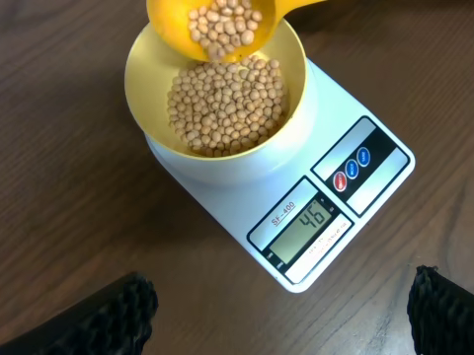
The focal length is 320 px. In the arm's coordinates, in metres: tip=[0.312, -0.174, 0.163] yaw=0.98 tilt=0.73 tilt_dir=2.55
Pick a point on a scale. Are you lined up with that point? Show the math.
Scale: at (366, 201)
Spot straight below the gripper: (281, 276)
Offset right in the image ≈ 0.069 m
Offset up in the image ≈ 0.059 m
Image right, in the arm's axes = (cos(yaw), sin(yaw)) = (cos(0.98), sin(0.98)) = (0.557, 0.830)
Image up, in the arm's axes = (-sin(yaw), cos(yaw)) = (-0.830, 0.557)
Move = offset right · image right + offset up · image up = 0.069 · (0.557, 0.830) + 0.059 · (-0.830, 0.557) = (-0.011, 0.090) m
Goal = tip + move = (0.312, -0.174) + (-0.011, 0.090) = (0.301, -0.084) m
Length of the move = √((-0.011)² + 0.090²) = 0.091 m
Lined up (within 0.02 m)? 0.091 ≥ 0.02, so no
